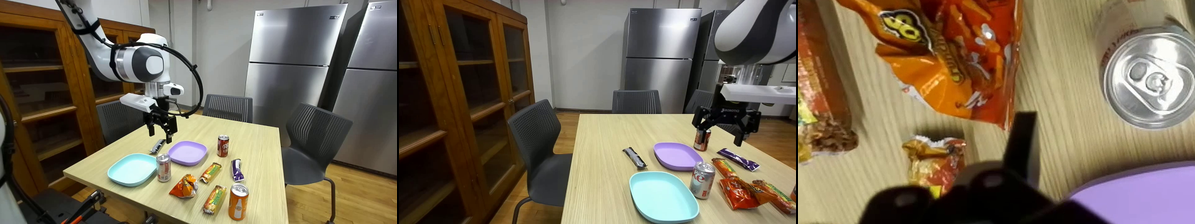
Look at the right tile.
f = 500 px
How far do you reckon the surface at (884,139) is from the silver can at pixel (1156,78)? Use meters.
About 0.232 m, straight-line.

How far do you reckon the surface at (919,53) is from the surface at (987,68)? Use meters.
About 0.043 m, straight-line.

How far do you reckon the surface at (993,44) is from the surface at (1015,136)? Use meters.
About 0.187 m, straight-line.

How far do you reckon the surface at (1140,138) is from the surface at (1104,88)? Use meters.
About 0.142 m, straight-line.

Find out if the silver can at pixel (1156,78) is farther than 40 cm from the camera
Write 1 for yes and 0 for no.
0

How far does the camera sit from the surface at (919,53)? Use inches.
It's 12.1 in away.

